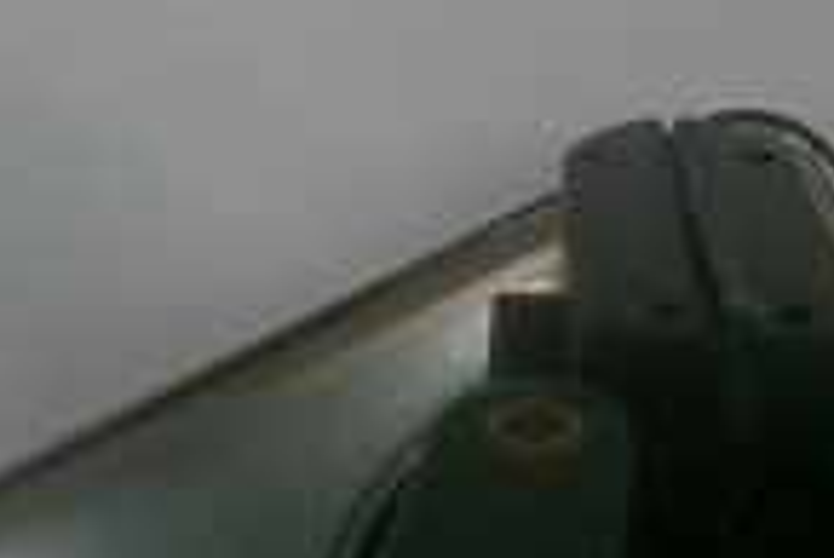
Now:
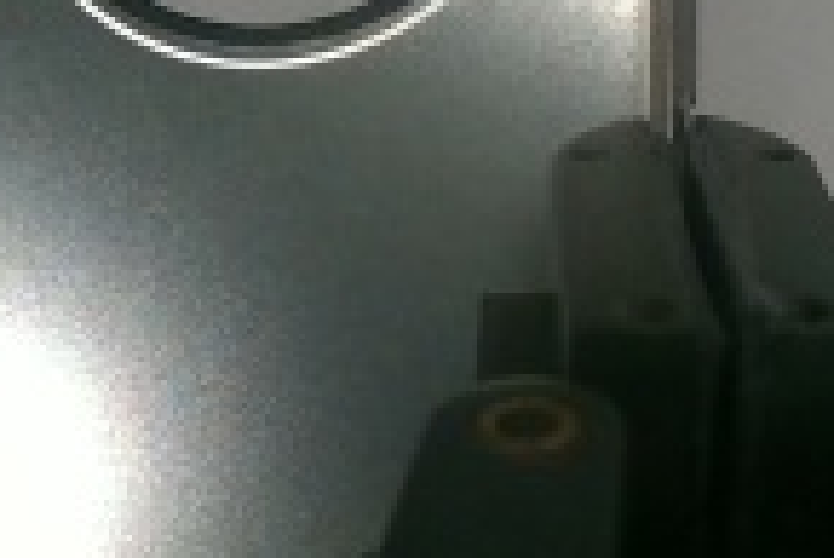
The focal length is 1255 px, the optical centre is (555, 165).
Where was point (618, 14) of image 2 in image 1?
out of view
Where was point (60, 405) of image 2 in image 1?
out of view
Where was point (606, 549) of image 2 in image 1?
on the gripper
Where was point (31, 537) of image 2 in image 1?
out of view
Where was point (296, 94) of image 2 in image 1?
out of view
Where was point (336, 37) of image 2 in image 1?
out of view
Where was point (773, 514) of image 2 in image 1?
on the gripper
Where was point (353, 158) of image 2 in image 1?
out of view
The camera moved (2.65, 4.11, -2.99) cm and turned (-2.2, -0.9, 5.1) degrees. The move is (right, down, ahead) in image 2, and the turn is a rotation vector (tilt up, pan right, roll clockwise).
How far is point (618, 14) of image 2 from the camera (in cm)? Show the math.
Match in image 1: out of view, so can't triangulate
Depth by eye ≈ 10.7 cm
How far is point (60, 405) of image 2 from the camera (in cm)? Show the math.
Match in image 1: out of view, so can't triangulate
Depth by eye ≈ 9.8 cm
